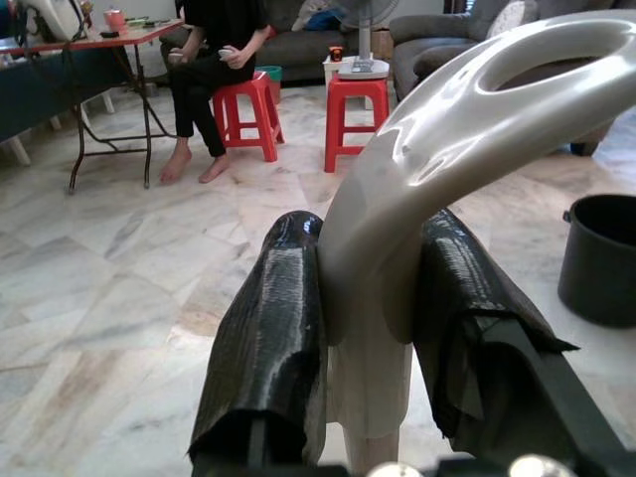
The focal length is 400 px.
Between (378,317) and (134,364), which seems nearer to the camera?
(378,317)

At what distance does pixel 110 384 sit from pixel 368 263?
1141 millimetres

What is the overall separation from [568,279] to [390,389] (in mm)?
1163

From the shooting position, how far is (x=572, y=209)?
1030 mm

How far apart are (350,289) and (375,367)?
28 mm

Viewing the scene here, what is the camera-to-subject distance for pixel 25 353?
112.2cm

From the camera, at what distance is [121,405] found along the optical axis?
0.951m

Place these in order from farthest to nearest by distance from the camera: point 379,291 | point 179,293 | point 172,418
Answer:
point 179,293, point 172,418, point 379,291

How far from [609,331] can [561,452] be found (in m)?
1.165

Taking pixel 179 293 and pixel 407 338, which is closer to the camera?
pixel 407 338

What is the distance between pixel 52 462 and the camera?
861 mm

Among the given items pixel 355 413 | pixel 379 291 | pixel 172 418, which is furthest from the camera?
pixel 172 418

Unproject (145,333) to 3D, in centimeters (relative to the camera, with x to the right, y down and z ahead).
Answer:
(-49.0, 28.2, 114.1)

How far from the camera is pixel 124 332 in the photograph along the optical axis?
1.154m

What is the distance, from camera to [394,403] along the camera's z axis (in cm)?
10.4

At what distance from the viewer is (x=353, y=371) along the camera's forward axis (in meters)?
0.090

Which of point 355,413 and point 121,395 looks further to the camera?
point 121,395

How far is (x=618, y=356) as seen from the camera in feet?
3.072

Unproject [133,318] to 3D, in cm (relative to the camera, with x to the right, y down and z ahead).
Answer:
(-55.0, 25.2, 119.8)

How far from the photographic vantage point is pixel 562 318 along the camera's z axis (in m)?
1.050

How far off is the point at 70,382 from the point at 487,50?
4.048 ft

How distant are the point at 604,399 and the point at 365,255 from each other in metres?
1.041

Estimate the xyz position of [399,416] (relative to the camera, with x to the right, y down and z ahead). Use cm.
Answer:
(2.3, 5.2, 11.4)
